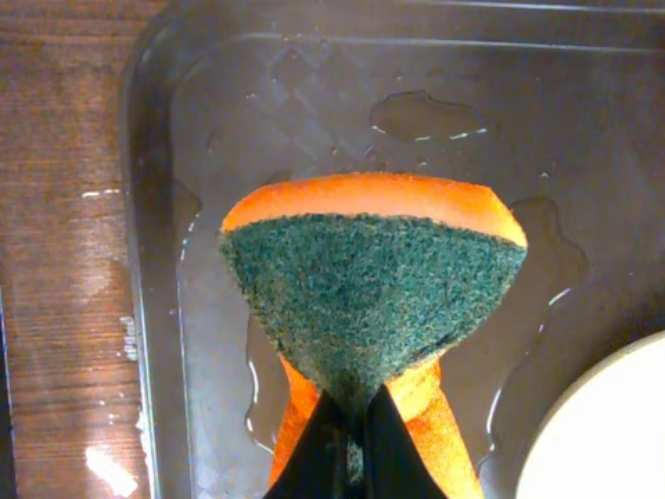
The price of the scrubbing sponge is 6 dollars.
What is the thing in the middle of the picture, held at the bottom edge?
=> It looks like an orange sponge with a dark green scouring layer, pinched in the middle by a gripper.
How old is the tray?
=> The photo doesn't show how old the tray is, so I can't tell.
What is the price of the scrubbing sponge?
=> The scrubbing sponge is priced at 6 dollars.
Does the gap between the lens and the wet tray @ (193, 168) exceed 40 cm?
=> no
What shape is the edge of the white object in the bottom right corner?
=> Curved, like part of a circle
